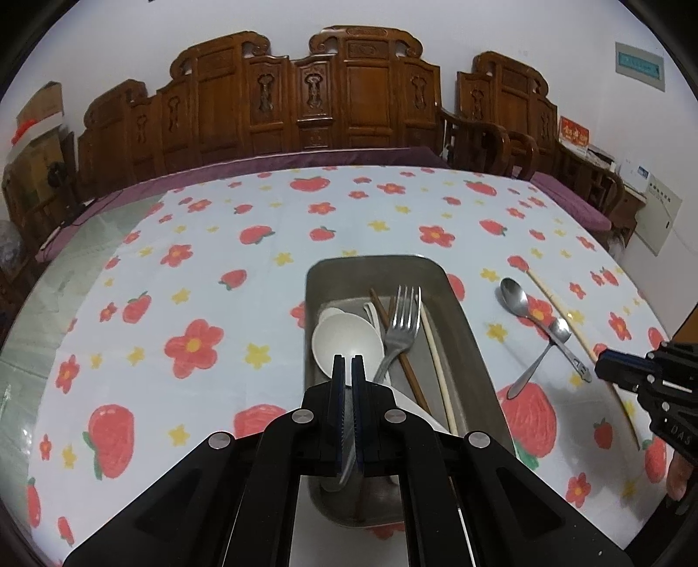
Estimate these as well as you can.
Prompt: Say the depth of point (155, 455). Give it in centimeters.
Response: Around 15.2 cm

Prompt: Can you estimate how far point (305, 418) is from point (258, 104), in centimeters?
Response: Around 131.4 cm

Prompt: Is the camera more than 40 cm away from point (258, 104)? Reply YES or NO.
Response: YES

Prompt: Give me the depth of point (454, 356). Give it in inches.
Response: Around 8.3 in

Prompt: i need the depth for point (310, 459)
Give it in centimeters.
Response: Around 6.6 cm

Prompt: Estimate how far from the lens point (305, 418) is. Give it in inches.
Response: Around 3.1 in

